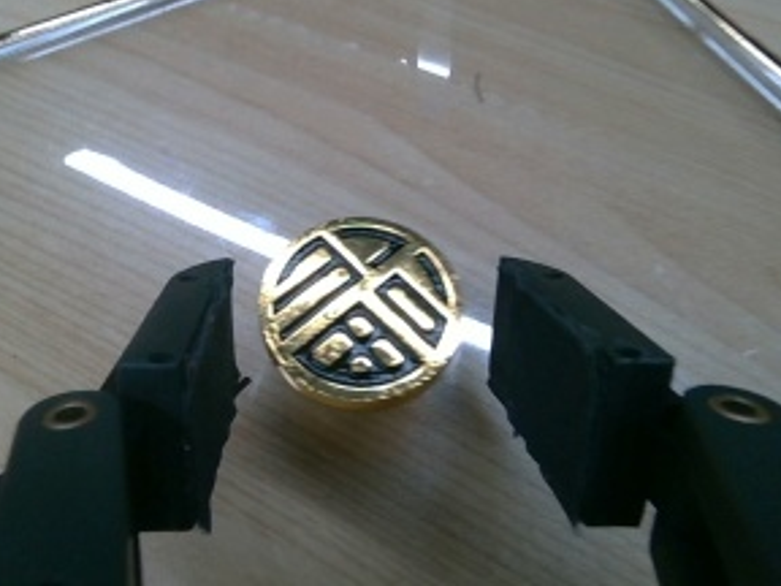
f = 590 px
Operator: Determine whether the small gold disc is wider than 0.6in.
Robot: yes
